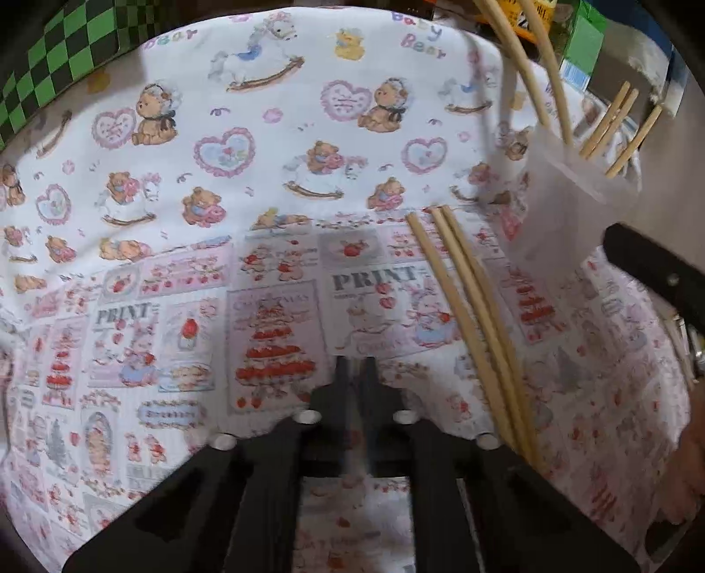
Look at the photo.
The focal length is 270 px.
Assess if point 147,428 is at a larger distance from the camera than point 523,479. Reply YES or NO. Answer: YES
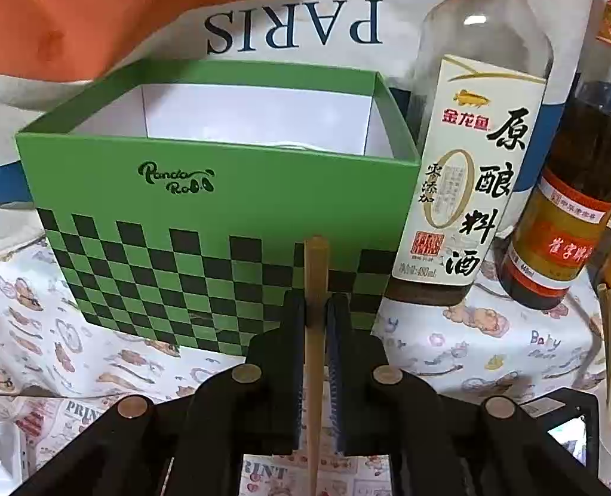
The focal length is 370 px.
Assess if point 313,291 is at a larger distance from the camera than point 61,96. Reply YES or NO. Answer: NO
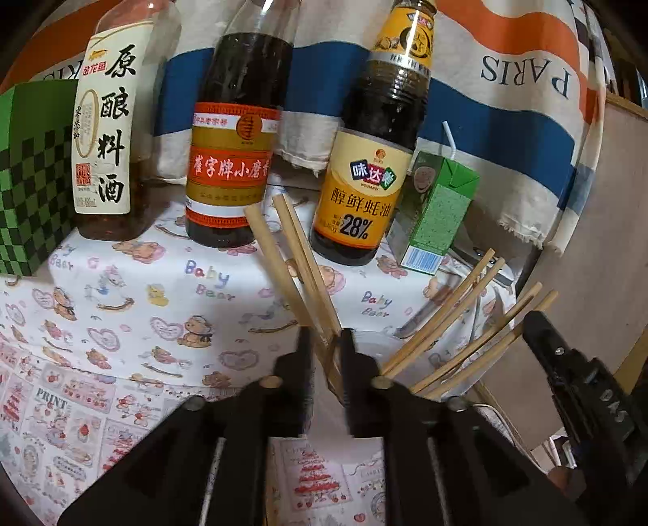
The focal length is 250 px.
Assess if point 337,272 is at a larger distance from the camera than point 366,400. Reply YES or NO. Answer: YES
